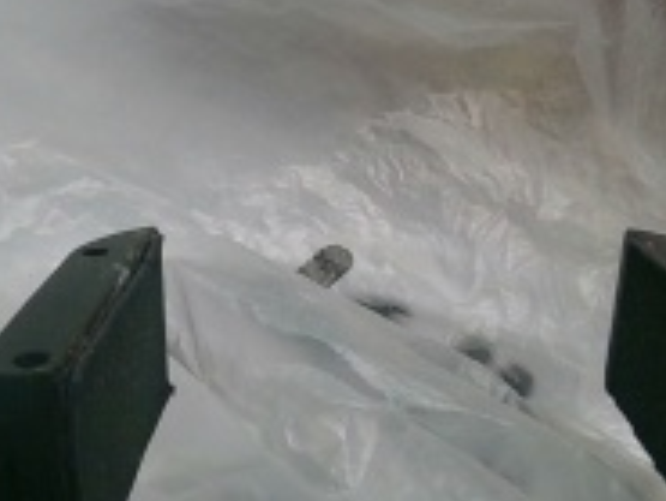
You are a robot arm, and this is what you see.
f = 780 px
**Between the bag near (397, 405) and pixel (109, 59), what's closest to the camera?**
The bag near (397, 405).

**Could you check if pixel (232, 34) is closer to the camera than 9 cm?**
No.

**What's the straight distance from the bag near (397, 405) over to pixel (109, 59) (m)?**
Approx. 0.11 m.

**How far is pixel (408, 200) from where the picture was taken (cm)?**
Approx. 17 cm.

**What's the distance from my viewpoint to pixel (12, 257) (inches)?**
Approx. 6 in.

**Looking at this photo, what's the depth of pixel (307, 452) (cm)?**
Approx. 13 cm.

